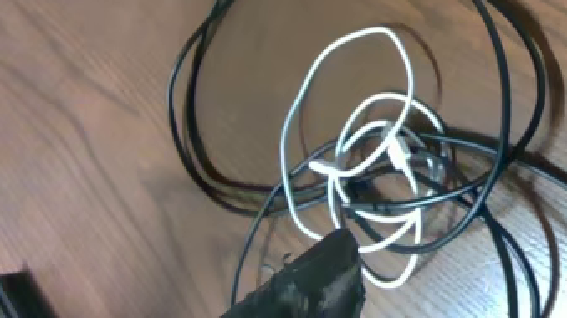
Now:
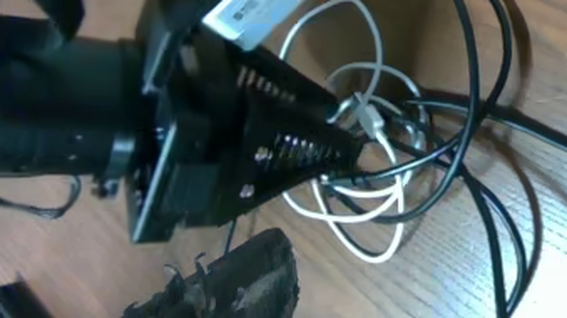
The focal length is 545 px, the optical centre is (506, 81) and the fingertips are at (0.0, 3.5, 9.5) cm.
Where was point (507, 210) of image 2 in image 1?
[525, 255]
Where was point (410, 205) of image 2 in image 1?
[427, 238]
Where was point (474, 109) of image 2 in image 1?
[502, 152]
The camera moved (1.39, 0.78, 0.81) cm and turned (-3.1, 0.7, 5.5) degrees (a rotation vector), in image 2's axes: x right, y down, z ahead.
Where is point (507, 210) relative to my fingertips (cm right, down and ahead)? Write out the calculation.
Same point in image 1: (525, 255)
Lens distortion: small
Without the rotation = (525, 255) rotated by (3.1, -0.7, -5.5) degrees = (533, 221)
Shift in x = 533 - 507 = 26 px
Pixels from centre = 533 - 506 = 27 px
Depth = (focal length * move right - pixels from centre * move ahead) / shift = (545 * 1.39 - 27 * 0.81) / 26 = (757.55 - 21.87) / 26 = 735.68 / 26 = 28.3 cm
Right of the camera = (x - centre x) * depth / focal length = (507 - 506) * 28.3 / 545 = 0.1 cm
Down from the camera = (y - centre y) * depth / focal length = (210 - 81) * 28.3 / 545 = 6.7 cm
From the fingertips = (right, down, depth) - fingertips = (0.1, 6.7, 28.3) - (0.0, 3.5, 9.5) = (0.1, 3.2, 18.8) cm
Between the fingers? no
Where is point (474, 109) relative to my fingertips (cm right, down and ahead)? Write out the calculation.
Same point in image 1: (502, 152)
Lens distortion: small
Without the rotation = (502, 152) rotated by (3.1, -0.7, -5.5) degrees = (501, 123)
Shift in x = 501 - 474 = 27 px
Pixels from centre = 501 - 506 = -5 px
Depth = (focal length * move right - pixels from centre * move ahead) / shift = (545 * 1.39 - (-5) * 0.81) / 27 = (757.55 - (-4.05)) / 27 = 761.6 / 27 = 28.2 cm
Right of the camera = (x - centre x) * depth / focal length = (474 - 506) * 28.2 / 545 = -1.7 cm
Down from the camera = (y - centre y) * depth / focal length = (109 - 81) * 28.2 / 545 = 1.4 cm
From the fingertips = (right, down, depth) - fingertips = (-1.7, 1.4, 28.2) - (0.0, 3.5, 9.5) = (-1.7, -2.1, 18.7) cm
Between the fingers? no
